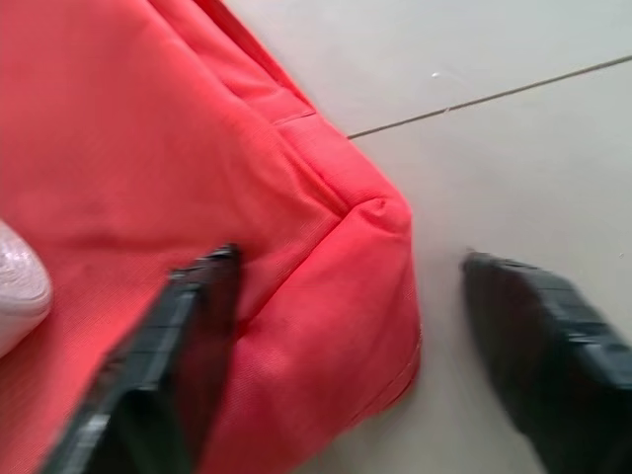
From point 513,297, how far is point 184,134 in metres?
0.09

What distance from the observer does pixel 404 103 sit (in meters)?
0.12

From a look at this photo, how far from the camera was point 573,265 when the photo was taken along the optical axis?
3.80 inches

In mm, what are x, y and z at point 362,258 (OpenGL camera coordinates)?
(12, -5, -87)

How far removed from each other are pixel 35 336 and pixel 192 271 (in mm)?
54

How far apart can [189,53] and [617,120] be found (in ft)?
0.40

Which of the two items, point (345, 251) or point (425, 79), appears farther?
point (425, 79)

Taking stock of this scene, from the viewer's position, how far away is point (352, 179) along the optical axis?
0.10 metres

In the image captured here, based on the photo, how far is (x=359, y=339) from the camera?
0.08 m

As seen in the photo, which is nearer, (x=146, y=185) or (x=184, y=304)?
(x=184, y=304)

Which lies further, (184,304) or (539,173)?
(539,173)

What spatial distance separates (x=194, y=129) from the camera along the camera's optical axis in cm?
10.8

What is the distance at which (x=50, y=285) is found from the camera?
0.11 meters

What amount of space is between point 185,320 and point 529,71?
119 mm

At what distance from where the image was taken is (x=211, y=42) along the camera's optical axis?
0.396ft

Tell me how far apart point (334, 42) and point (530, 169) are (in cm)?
7.7

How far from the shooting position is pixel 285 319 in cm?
8.4

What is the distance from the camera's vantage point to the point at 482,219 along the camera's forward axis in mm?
105

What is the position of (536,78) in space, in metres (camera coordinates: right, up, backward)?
(0.068, 0.047, -0.115)

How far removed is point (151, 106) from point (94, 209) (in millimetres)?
35

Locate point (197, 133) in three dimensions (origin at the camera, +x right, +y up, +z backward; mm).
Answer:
(-31, 28, -108)
